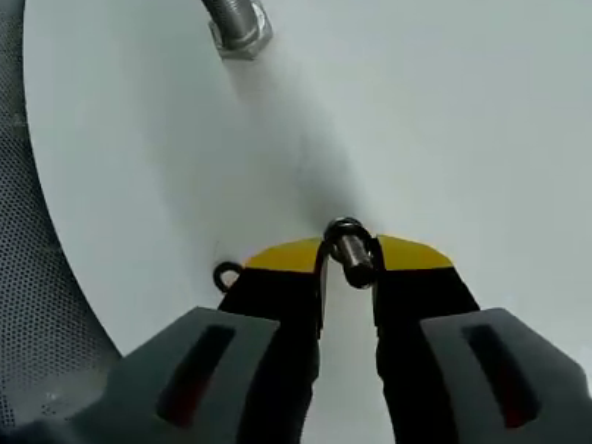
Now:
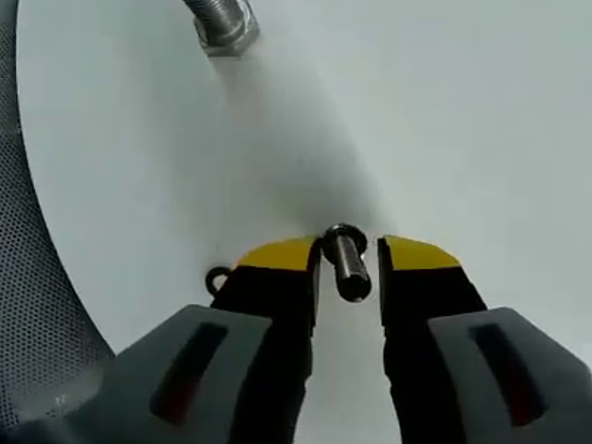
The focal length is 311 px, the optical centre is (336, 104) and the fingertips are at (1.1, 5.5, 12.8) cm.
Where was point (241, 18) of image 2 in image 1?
[256, 23]
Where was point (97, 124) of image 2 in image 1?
[106, 120]
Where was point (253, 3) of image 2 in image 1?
[267, 9]
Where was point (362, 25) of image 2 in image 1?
[368, 34]
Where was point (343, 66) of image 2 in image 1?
[349, 73]
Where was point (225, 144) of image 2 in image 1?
[235, 144]
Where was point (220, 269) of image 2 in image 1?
[228, 264]
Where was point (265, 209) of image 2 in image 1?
[268, 209]
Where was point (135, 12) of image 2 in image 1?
[147, 11]
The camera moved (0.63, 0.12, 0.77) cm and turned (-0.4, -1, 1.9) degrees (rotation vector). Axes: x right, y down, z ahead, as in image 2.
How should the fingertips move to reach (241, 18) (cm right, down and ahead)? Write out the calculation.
Match in image 1: (256, 23)
Lens distortion: too large to triangulate
Depth by eye ≈ 13.7 cm
Right of the camera ≈ -4.4 cm
Down from the camera ≈ -4.0 cm
From the fingertips = (right, down, depth) − fingertips = (-4.4, -4.0, 13.7) − (1.1, 5.5, 12.8) = (-5.5, -9.5, 0.9) cm
Between the fingers? no
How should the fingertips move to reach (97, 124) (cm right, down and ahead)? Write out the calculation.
Match in image 1: (106, 120)
Lens distortion: too large to triangulate
Depth by eye ≈ 13.7 cm
Right of the camera ≈ -13.4 cm
Down from the camera ≈ 1.1 cm
From the fingertips = (right, down, depth) − fingertips = (-13.4, 1.1, 13.7) − (1.1, 5.5, 12.8) = (-14.5, -4.4, 0.9) cm
Between the fingers? no
